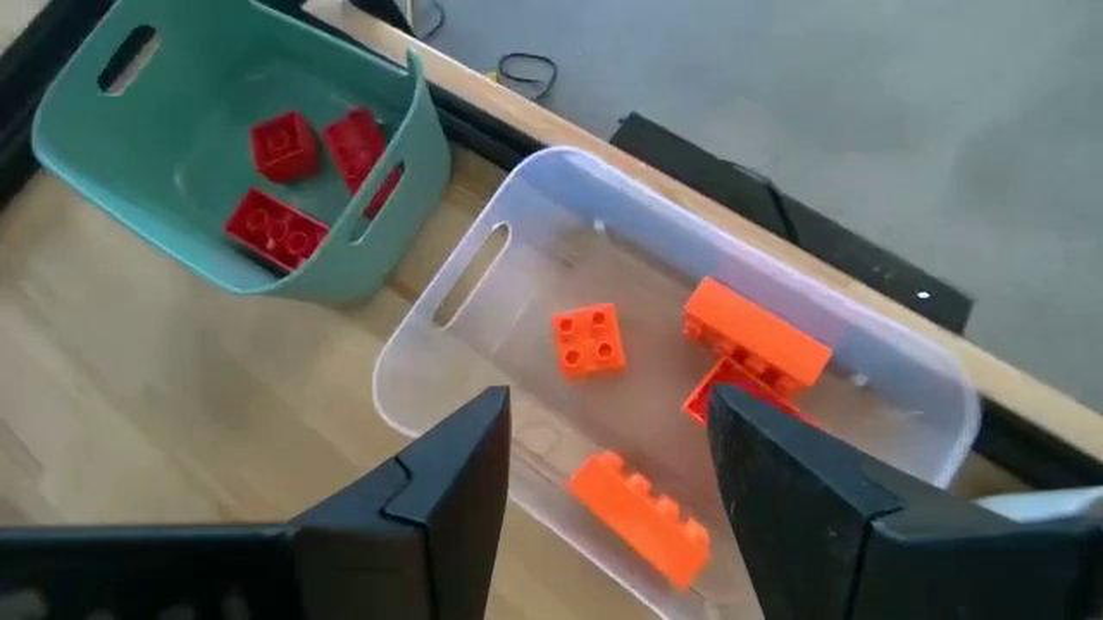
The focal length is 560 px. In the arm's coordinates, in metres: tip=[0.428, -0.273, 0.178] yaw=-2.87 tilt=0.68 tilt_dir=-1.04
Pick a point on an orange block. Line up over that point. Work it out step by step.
Orange block: pixel (667, 539)
Spot straight below the gripper: (659, 454)
Offset right in the image ≈ 0.004 m
Offset up in the image ≈ -0.037 m
Image right, in the arm's axes = (cos(yaw), sin(yaw)) = (cos(-2.87), sin(-2.87)) = (-0.963, -0.268)
Image up, in the arm's axes = (-sin(yaw), cos(yaw)) = (0.268, -0.963)
Move = offset right × image right + offset up × image up = 0.004 × (-0.963, -0.268) + (-0.037) × (0.268, -0.963) = (-0.014, 0.035) m
New position = tip + move = (0.428, -0.273) + (-0.014, 0.035) = (0.414, -0.238) m
Distance to move = √((-0.014)² + 0.035²) = 0.038 m
Lined up before the move (within 0.02 m)? 0.038 ≥ 0.02, so no
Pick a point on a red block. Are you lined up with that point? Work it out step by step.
Red block: pixel (269, 226)
Spot straight below the gripper: (659, 454)
Offset right in the image ≈ -0.215 m
Offset up in the image ≈ 0.127 m
Image right, in the arm's axes = (cos(yaw), sin(yaw)) = (cos(-2.87), sin(-2.87)) = (-0.963, -0.268)
Image up, in the arm's axes = (-sin(yaw), cos(yaw)) = (0.268, -0.963)
Move = offset right × image right + offset up × image up = -0.215 × (-0.963, -0.268) + 0.127 × (0.268, -0.963) = (0.241, -0.065) m
New position = tip + move = (0.428, -0.273) + (0.241, -0.065) = (0.669, -0.338) m
Distance to move = √(0.241² + (-0.065)²) = 0.250 m
Lined up (within 0.02 m)? 0.250 ≥ 0.02, so no
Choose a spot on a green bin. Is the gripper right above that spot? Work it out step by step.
Green bin: pixel (143, 145)
Spot straight below the gripper: (659, 454)
Offset right in the image ≈ -0.306 m
Offset up in the image ≈ 0.186 m
Image right, in the arm's axes = (cos(yaw), sin(yaw)) = (cos(-2.87), sin(-2.87)) = (-0.963, -0.268)
Image up, in the arm's axes = (-sin(yaw), cos(yaw)) = (0.268, -0.963)
Move = offset right × image right + offset up × image up = -0.306 × (-0.963, -0.268) + 0.186 × (0.268, -0.963) = (0.345, -0.097) m
New position = tip + move = (0.428, -0.273) + (0.345, -0.097) = (0.773, -0.370) m
Distance to move = √(0.345² + (-0.097)²) = 0.358 m
Lined up (within 0.02 m)? 0.358 ≥ 0.02, so no
